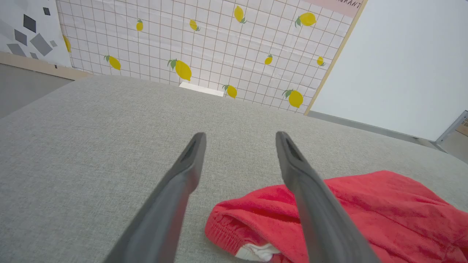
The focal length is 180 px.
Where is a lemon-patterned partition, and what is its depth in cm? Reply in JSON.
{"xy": [219, 44], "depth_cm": 81.3}
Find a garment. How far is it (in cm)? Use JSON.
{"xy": [384, 204], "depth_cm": 20.9}
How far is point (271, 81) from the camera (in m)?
0.898
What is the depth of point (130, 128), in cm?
26.8
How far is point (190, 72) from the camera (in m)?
0.897
